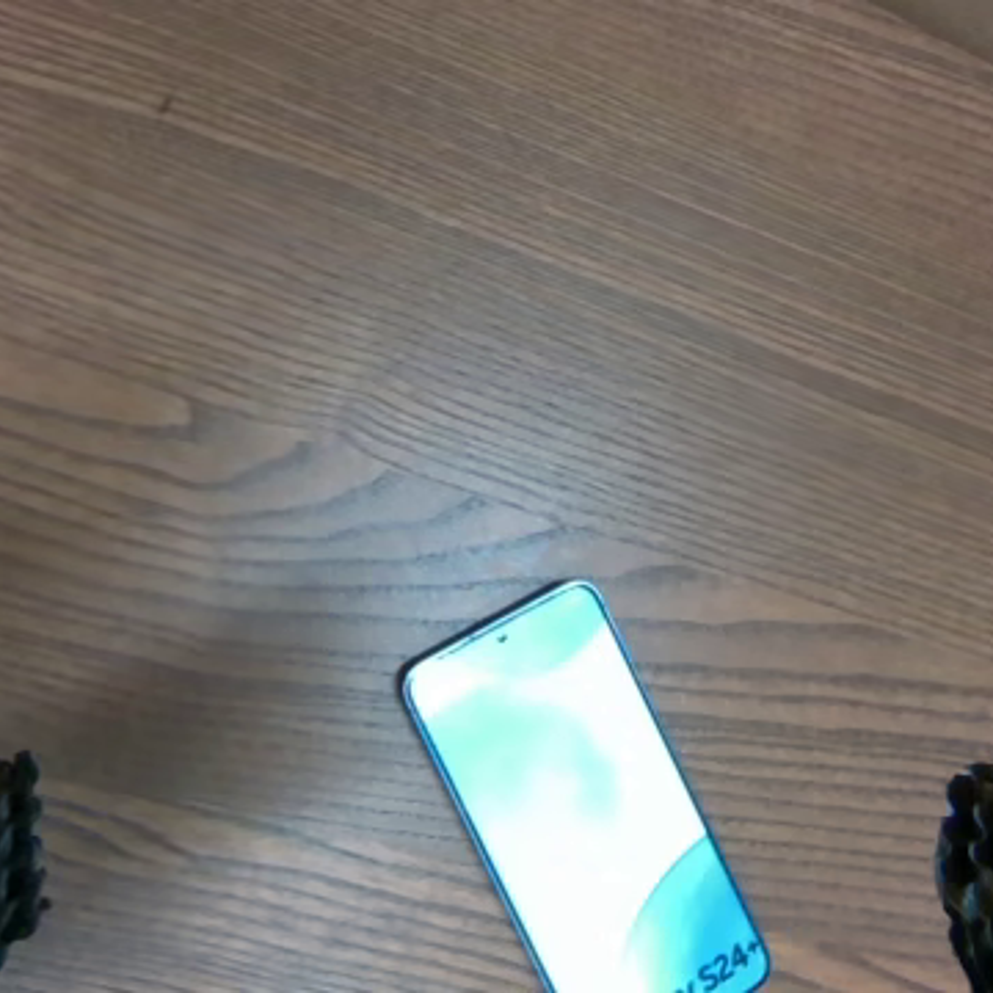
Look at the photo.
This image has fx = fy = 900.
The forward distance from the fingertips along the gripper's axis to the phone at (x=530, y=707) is 6.5 inches.
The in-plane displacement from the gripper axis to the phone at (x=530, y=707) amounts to 0.9 inches right and 4.8 inches down.
